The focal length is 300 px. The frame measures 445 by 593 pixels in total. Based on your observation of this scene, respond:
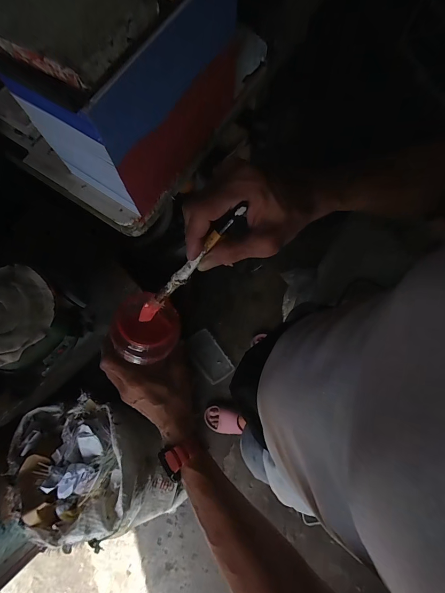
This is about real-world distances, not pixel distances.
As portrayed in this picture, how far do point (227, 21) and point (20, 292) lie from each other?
65.0cm

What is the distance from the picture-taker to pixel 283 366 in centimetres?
39.2

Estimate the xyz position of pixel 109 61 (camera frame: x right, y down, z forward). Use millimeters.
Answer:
(-137, -282, 362)

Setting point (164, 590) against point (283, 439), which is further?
point (164, 590)

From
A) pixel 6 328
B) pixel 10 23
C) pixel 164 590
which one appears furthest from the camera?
pixel 164 590

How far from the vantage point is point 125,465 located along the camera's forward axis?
73.7 centimetres

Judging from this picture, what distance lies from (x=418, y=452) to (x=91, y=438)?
2.708 feet

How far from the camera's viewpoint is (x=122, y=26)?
0.36m

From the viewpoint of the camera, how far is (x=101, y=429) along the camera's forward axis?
81.0 cm

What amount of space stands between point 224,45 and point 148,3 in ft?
0.99

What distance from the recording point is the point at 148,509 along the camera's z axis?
988mm

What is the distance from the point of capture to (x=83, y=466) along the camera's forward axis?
2.533 ft

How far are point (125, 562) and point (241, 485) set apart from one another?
59.4 cm

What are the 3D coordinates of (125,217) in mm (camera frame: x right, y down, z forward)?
(-209, -167, 642)

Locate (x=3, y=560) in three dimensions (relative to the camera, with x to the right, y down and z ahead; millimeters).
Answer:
(-615, 741, 809)

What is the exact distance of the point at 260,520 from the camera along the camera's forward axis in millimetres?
329

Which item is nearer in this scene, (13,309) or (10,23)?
(10,23)

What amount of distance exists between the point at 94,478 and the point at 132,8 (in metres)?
0.95

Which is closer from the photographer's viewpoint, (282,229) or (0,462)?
(282,229)

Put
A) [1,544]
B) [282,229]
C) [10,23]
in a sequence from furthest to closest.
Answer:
[1,544] → [10,23] → [282,229]

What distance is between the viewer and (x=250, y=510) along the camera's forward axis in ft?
1.09

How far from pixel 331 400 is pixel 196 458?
17.4cm

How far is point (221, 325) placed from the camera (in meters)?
1.53
